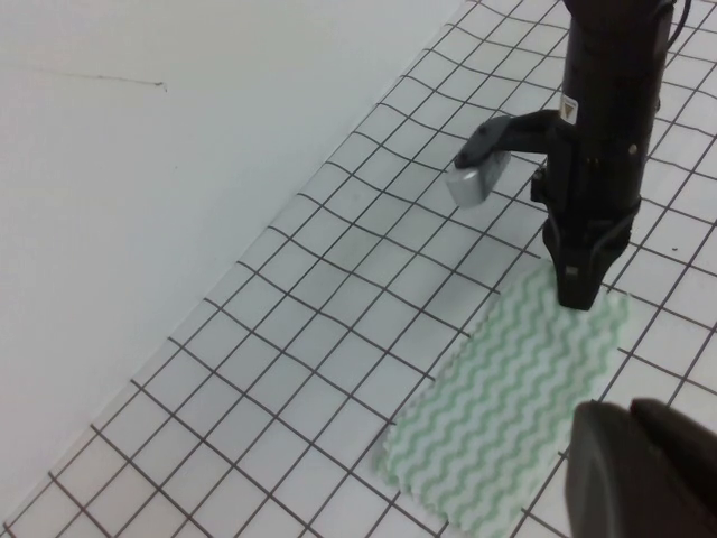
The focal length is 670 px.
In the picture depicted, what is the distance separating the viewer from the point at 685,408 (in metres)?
0.49

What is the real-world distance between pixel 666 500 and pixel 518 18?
0.84 meters

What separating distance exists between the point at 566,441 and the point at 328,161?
397 mm

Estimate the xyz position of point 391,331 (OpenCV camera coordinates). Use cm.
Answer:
(3.2, 4.6, 58.7)

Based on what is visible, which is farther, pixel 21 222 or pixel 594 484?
pixel 21 222

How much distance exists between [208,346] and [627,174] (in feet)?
1.26

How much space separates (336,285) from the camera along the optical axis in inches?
24.93

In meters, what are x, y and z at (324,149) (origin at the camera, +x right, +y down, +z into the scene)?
(-0.031, -0.135, 0.709)

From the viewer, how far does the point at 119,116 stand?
491 millimetres

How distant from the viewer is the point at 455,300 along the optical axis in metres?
0.59

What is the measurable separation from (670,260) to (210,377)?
1.330 feet

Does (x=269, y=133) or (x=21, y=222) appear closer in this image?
(x=21, y=222)

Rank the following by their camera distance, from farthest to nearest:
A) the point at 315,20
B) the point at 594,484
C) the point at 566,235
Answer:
the point at 315,20, the point at 566,235, the point at 594,484

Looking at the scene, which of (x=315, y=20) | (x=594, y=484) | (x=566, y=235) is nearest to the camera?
(x=594, y=484)

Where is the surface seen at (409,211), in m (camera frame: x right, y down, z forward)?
(0.055, -0.067, 0.673)

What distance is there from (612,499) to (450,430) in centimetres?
45.3

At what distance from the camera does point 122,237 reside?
53.2cm

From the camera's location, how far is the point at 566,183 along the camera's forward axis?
42.8cm

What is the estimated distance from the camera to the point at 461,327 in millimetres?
574

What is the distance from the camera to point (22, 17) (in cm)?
40.7

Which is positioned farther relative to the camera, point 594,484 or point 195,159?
point 195,159

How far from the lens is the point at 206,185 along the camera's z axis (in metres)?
0.59

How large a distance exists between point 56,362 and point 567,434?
38.9cm
